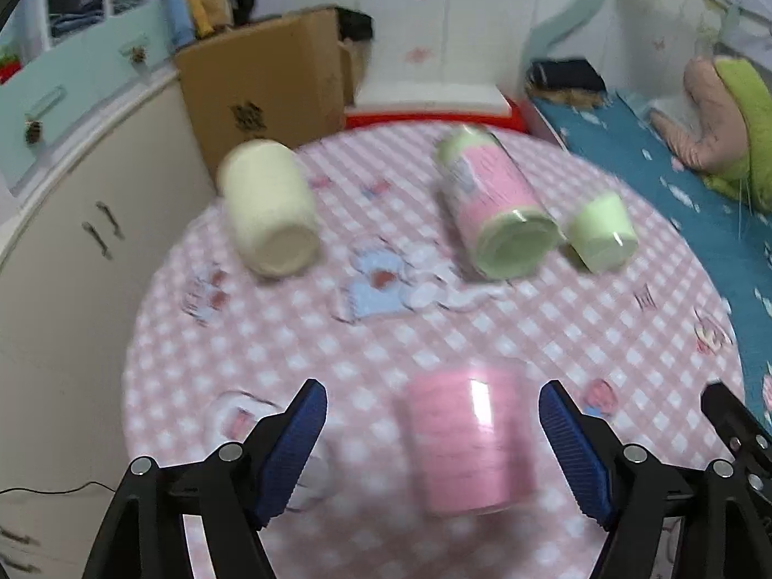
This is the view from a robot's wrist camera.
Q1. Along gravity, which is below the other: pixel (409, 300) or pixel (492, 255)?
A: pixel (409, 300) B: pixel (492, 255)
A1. A

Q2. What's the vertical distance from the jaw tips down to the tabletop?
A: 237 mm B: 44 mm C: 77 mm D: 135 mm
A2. C

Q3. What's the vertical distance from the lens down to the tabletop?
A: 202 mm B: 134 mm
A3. A

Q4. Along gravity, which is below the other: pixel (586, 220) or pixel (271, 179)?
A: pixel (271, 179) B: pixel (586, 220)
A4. B

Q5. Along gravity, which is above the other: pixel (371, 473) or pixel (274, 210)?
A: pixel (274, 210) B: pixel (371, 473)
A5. A

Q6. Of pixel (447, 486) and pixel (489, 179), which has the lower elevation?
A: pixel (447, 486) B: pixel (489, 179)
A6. A

